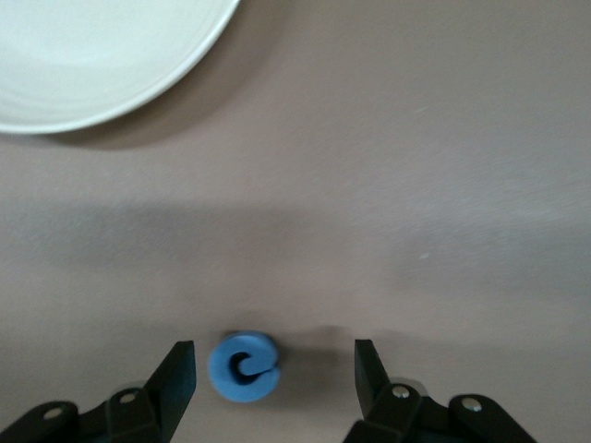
The cream-beige plate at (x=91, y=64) — how much sideways and how much up or down to line up? Use cm. Round it.

Correction is 9 centimeters left and 14 centimeters up.

Forward gap along the gripper's axis between gripper tips and the cream-beige plate? Use cm. Round it.

3 centimeters forward.

Does the round blue letter lie on the left-hand or right-hand side of the gripper?

From what I can see, left.

depth from camera for the round blue letter
Use cm. Round it.

Estimated at 17 centimeters.

